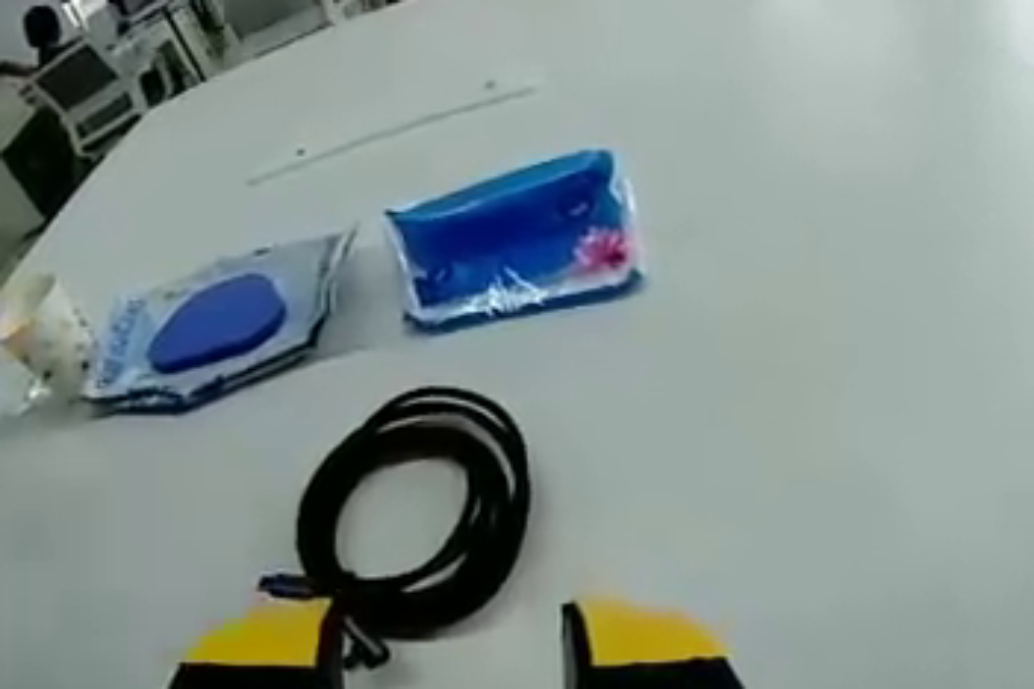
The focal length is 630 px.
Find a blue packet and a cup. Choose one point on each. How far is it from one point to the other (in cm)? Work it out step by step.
Blue packet: pixel (517, 245), depth ≈ 34.4 cm
Cup: pixel (48, 343), depth ≈ 39.3 cm
Offset across the image ≈ 33.6 cm
Depth offset = 39.3 - 34.4 = 4.9 cm
Total distance = √(offset across the image² + depth offset²) = √(33.6² + 4.9²) = 34.0 cm
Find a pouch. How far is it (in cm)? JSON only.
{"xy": [216, 331], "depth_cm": 39.3}
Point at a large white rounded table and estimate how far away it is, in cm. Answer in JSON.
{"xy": [908, 234], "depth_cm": 26.2}
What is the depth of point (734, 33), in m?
0.493
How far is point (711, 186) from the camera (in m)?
0.344
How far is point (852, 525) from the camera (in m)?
0.183
